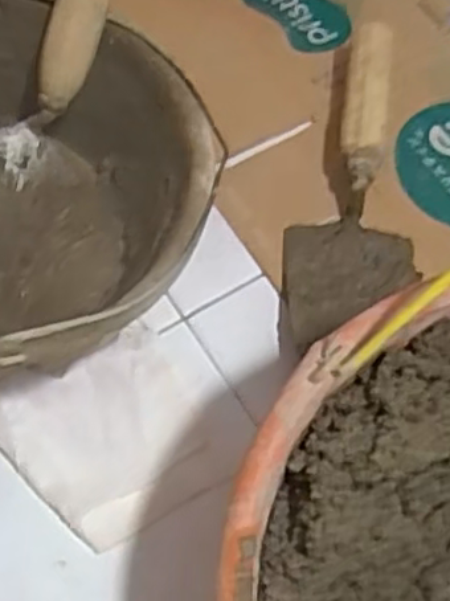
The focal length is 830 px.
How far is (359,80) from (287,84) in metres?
0.065

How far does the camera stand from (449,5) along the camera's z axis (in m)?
0.749

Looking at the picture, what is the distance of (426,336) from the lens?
0.433 m

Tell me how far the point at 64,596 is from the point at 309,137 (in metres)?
0.388

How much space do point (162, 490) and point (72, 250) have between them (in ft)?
0.558

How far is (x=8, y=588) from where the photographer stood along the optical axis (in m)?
0.528

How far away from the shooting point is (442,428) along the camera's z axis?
42.8 centimetres

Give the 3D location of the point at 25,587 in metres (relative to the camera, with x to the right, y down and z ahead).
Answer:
(-0.126, 0.178, 0.529)

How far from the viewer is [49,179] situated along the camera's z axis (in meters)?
0.573

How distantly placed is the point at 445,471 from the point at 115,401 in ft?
0.729

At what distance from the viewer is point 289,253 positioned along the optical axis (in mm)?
622

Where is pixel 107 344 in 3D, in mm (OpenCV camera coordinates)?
(-80, 29, 568)

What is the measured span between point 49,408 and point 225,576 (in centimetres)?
23.0

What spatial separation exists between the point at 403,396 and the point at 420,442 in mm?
24

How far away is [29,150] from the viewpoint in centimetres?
54.7

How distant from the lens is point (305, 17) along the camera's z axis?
28.58 inches

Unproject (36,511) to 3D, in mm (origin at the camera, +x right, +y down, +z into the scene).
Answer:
(-122, 135, 542)

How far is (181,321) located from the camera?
23.97 inches
